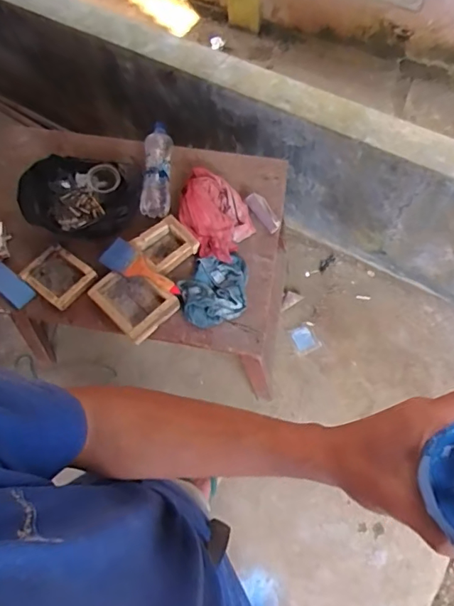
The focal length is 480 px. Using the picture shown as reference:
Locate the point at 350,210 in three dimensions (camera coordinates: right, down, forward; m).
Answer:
(0.362, -0.274, 1.373)

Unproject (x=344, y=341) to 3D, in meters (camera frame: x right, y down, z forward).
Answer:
(0.369, 0.113, 1.512)

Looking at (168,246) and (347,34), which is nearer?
(168,246)

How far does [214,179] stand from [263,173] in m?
0.132

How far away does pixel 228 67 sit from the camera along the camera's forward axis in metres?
1.207

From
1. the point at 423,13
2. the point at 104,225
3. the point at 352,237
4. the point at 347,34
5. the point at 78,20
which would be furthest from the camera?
the point at 347,34

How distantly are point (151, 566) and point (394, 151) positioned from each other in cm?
98.4

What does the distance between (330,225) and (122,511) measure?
4.011 feet

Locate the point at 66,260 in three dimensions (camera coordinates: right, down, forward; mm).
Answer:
(-343, -94, 1029)

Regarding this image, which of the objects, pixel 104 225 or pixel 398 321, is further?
pixel 398 321

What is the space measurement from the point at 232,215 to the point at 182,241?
12.5cm

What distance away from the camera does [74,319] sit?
3.242ft

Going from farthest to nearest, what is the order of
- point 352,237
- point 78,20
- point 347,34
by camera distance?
point 347,34 → point 352,237 → point 78,20

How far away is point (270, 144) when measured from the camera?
1.274 meters

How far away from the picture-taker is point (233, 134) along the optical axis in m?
1.354

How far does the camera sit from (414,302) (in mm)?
1531

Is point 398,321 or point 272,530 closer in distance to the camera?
point 272,530

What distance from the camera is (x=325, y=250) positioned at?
1.591 meters

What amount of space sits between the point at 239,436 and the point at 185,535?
0.175 meters

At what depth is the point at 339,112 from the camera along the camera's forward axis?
3.724 feet

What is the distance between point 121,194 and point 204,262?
22.9cm

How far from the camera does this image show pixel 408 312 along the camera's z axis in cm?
152.2

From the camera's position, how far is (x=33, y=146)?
44.19 inches
